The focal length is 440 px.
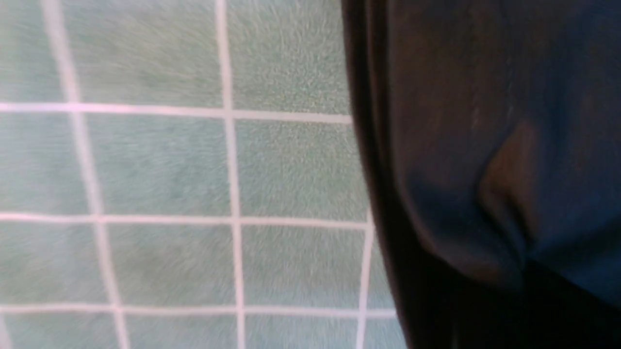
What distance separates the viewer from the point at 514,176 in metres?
0.129

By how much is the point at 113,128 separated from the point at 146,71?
2.2cm

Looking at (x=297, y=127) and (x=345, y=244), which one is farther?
(x=345, y=244)

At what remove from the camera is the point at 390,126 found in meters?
0.127

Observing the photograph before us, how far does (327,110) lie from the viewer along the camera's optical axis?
0.135 meters

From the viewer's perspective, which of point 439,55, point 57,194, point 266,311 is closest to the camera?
point 439,55

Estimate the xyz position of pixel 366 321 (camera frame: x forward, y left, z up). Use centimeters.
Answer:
(17.3, -2.1, -5.6)

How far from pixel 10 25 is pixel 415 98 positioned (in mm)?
115

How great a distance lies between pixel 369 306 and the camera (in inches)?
6.69

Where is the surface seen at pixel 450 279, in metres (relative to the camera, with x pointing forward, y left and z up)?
(0.103, -0.032, -0.023)

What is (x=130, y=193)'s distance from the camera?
148 mm

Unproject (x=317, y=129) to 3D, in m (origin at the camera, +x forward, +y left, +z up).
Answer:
(0.138, -0.002, 0.016)

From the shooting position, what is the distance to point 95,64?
5.03 inches

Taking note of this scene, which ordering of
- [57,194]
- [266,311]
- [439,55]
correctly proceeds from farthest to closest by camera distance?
[266,311]
[57,194]
[439,55]

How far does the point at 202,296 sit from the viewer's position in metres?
0.168

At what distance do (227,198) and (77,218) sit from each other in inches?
2.07

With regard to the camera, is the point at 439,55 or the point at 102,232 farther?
the point at 102,232

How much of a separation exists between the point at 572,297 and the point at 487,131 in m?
0.050

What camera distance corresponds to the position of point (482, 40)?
0.122 metres

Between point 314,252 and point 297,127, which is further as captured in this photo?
point 314,252

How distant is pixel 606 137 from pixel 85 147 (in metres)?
0.164

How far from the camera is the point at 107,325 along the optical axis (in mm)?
173
